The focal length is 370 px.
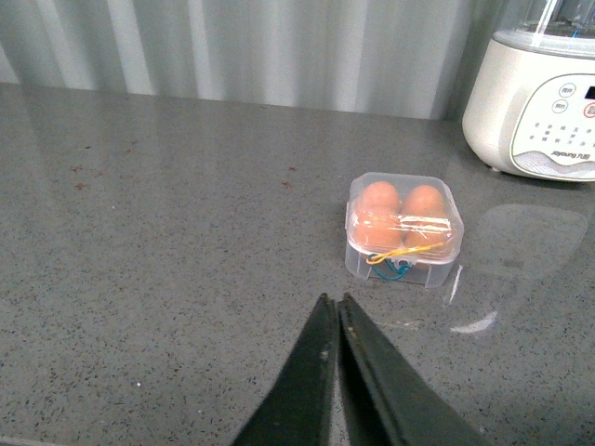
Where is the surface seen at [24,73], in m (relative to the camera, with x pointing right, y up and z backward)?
(-0.576, 0.327, -0.777)

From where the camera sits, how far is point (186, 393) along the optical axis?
0.243 m

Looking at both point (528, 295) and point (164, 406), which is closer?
point (164, 406)

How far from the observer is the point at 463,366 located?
270 millimetres

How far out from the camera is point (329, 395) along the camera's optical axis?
0.065 m

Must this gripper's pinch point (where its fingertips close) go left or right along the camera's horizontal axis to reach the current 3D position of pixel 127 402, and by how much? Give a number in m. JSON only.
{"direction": "left", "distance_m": 0.118}

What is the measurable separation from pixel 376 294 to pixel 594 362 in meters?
0.168

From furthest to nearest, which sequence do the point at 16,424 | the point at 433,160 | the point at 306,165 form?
1. the point at 433,160
2. the point at 306,165
3. the point at 16,424

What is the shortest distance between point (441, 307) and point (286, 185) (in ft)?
0.810

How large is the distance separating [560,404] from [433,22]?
2.086ft

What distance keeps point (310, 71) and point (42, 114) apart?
495mm

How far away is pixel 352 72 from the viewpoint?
714 mm

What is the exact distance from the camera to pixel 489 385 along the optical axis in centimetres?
25.9

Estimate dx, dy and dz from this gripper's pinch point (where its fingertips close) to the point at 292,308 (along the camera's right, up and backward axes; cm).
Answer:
(-1.3, -4.4, -20.6)

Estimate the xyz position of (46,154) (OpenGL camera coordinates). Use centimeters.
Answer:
(-35.6, 10.5, -52.2)

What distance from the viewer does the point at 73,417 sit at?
22.7cm

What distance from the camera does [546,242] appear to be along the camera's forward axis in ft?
1.337

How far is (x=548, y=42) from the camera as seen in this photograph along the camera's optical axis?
453 millimetres

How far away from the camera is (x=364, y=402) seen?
0.071 meters

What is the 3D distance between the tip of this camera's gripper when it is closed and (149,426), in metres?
0.187

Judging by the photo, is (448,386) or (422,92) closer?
(448,386)

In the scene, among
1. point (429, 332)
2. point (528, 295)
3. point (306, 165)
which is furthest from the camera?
point (306, 165)

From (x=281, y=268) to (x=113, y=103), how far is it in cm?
58.5

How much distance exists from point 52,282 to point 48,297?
0.020 m

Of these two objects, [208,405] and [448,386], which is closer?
[208,405]

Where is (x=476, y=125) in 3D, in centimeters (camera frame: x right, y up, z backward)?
(26.6, 15.2, -54.6)

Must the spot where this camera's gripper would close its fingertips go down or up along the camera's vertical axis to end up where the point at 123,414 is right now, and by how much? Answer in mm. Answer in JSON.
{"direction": "down", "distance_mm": 95}
